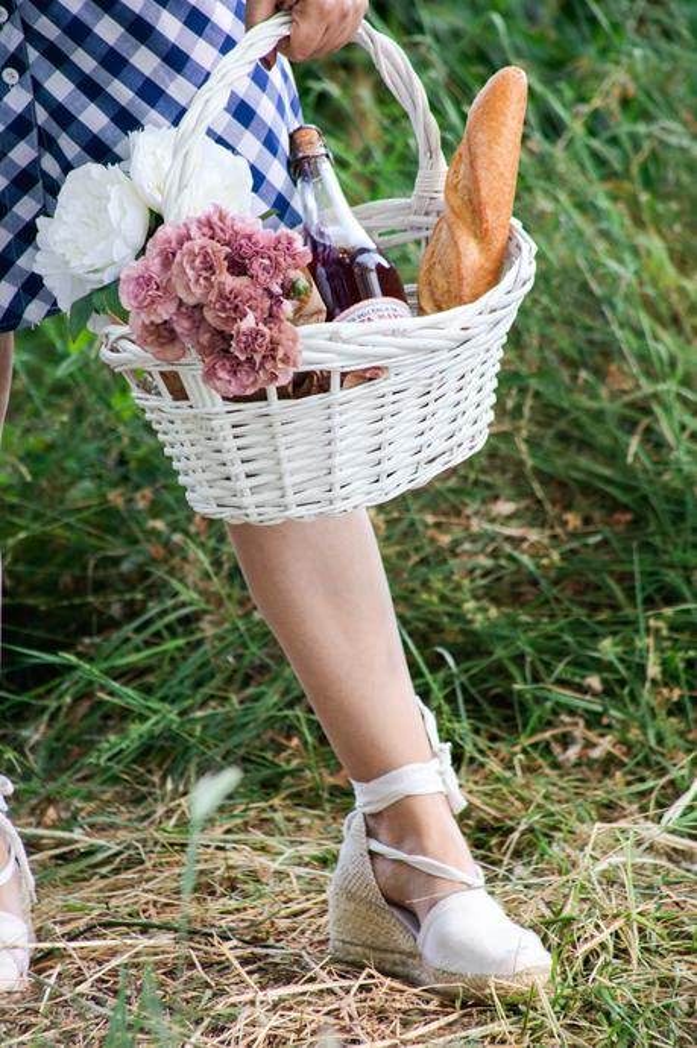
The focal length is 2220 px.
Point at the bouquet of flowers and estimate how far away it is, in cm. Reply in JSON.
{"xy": [178, 265], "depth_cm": 185.3}
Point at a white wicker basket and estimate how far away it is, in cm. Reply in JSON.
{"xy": [337, 419], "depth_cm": 192.5}
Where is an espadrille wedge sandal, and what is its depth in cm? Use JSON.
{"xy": [451, 922], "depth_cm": 220.5}
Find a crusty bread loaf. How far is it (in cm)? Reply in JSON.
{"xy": [477, 199], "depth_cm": 205.2}
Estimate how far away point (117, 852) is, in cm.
261.3
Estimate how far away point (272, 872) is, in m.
2.510
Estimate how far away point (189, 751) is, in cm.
276.9
